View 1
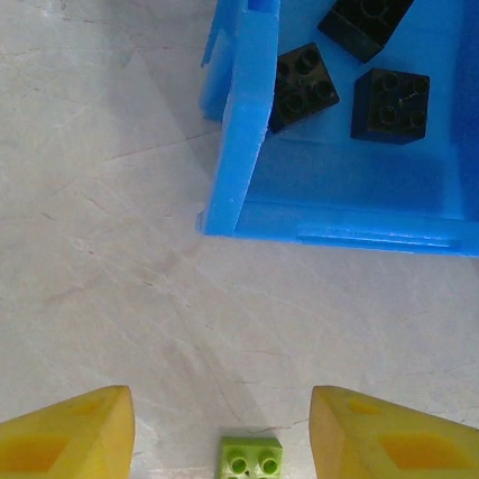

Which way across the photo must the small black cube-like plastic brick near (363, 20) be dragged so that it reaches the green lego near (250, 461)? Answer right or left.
left
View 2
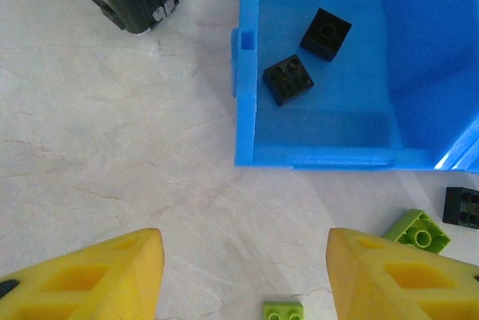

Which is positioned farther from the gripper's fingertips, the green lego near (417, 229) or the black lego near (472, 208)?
the black lego
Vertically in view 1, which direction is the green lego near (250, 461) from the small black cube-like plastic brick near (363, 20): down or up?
down
